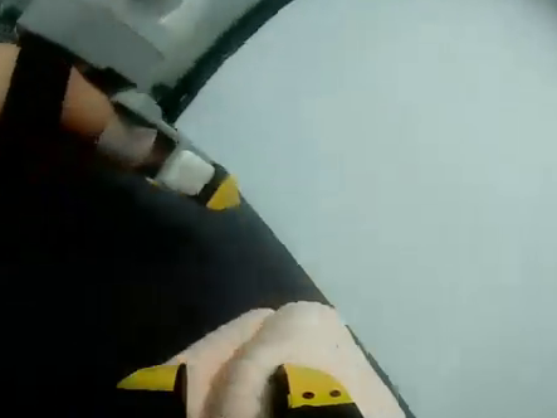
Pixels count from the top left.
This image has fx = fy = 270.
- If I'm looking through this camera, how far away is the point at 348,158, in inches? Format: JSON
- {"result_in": 21.4}
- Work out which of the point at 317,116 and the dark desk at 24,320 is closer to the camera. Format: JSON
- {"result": "dark desk at 24,320"}
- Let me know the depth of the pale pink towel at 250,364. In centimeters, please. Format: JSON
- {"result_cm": 9.6}
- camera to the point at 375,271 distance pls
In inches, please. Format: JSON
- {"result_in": 19.4}
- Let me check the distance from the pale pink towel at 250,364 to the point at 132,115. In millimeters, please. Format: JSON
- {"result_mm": 112}
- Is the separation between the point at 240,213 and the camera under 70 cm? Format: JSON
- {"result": true}
